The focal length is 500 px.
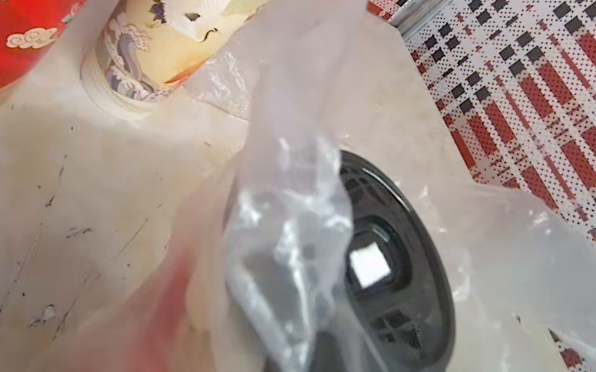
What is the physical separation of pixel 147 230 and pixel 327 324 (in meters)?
0.262

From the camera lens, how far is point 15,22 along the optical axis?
0.216 m

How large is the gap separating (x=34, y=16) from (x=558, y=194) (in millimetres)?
728

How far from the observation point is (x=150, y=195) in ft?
1.136

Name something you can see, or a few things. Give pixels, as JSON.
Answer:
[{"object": "filled bag", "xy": [585, 280]}]

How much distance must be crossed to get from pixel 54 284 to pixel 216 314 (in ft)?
0.721

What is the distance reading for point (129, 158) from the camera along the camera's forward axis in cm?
34.7

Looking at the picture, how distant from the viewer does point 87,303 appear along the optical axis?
28.7cm

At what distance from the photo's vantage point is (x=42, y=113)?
316mm

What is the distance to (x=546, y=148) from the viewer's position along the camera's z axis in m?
0.760

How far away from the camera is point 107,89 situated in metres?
0.340

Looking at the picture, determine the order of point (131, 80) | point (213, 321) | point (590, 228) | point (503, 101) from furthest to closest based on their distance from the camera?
point (503, 101), point (590, 228), point (131, 80), point (213, 321)

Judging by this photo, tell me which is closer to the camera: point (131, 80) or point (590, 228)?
point (131, 80)

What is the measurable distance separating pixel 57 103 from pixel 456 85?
70.5 cm

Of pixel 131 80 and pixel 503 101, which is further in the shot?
pixel 503 101

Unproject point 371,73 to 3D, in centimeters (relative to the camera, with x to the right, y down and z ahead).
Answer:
(10.4, -15.3, 70.3)

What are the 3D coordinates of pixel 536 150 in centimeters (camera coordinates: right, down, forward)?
(36.1, -5.6, 76.9)

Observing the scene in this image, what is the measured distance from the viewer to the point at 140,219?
0.333 metres
